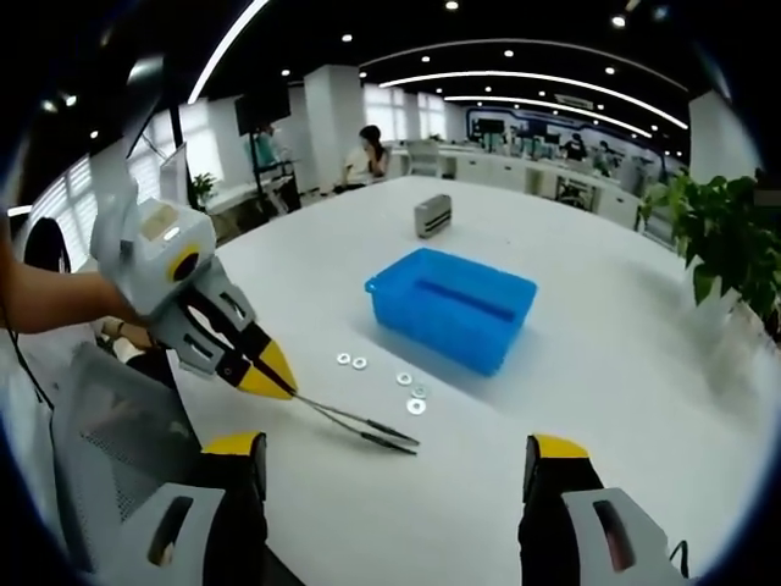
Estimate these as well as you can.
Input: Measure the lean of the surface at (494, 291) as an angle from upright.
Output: 9 deg
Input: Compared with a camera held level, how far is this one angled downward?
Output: 34 deg
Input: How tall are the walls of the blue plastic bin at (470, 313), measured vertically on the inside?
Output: 5 cm
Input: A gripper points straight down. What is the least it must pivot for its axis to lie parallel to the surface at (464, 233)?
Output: 90 deg
